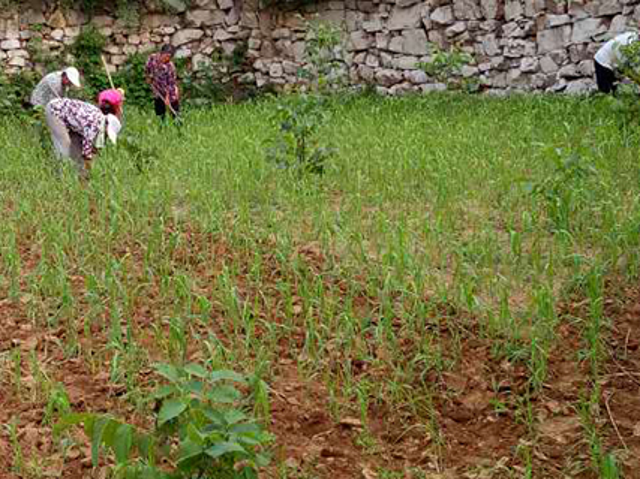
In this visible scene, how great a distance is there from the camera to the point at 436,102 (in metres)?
12.5

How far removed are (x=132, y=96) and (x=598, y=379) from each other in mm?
11630

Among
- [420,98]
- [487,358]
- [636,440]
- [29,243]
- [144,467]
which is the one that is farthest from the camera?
[420,98]

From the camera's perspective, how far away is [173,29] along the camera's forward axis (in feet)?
50.0

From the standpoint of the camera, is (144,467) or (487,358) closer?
(144,467)

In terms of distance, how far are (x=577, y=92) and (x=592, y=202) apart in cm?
674

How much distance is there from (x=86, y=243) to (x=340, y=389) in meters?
2.40

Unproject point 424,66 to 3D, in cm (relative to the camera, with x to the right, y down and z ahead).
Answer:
(143, -237, 1326)

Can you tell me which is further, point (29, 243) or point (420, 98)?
point (420, 98)

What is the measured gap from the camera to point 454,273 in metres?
5.08

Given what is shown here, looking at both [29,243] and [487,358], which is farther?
[29,243]

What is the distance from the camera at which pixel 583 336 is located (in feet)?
14.7

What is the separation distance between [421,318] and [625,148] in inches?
164

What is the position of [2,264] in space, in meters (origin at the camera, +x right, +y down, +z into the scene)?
(-1.88, 0.15, 5.61)

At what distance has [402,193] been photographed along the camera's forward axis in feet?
22.8

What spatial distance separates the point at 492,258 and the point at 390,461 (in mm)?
1966

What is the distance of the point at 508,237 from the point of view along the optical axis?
5.91 m

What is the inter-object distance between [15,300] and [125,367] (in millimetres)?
1112

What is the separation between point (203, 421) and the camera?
2.66 m

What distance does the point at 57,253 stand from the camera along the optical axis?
5.52 m

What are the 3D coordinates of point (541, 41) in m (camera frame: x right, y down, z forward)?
(2.95, -2.65, 13.00)

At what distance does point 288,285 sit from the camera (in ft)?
15.9

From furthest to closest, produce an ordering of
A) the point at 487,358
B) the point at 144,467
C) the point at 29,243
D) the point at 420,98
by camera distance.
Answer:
1. the point at 420,98
2. the point at 29,243
3. the point at 487,358
4. the point at 144,467
